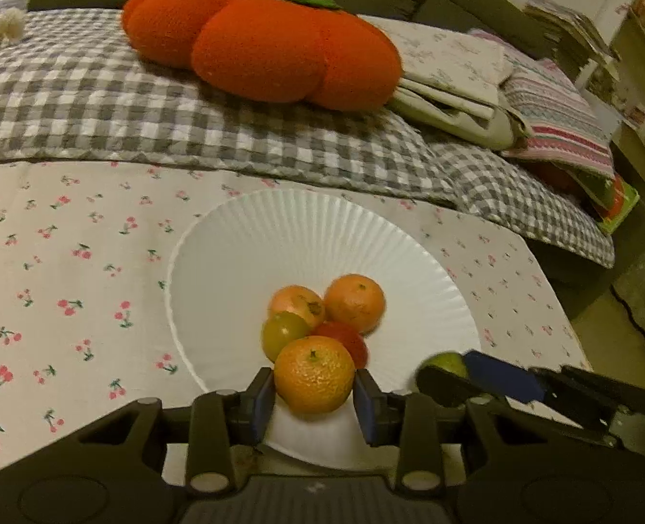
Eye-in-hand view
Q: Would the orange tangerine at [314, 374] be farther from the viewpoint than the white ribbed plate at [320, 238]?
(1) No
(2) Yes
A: 1
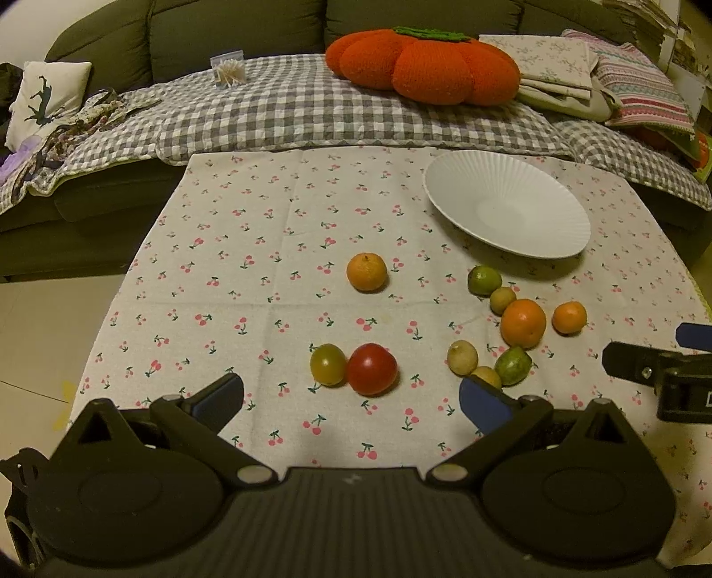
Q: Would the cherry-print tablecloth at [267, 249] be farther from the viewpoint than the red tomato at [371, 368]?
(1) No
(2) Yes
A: 2
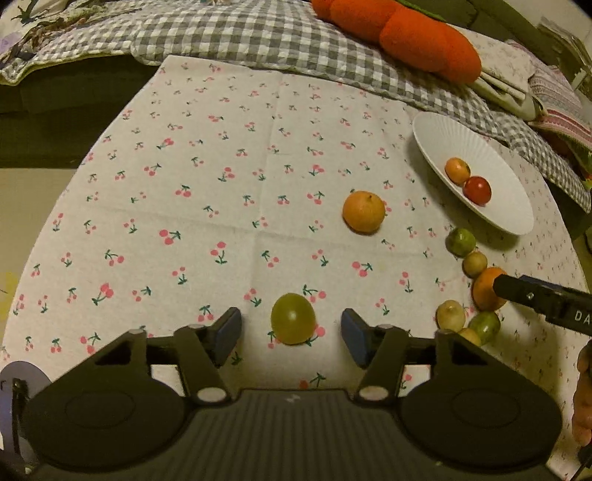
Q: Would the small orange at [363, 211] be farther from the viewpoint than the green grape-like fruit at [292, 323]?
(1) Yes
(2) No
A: 1
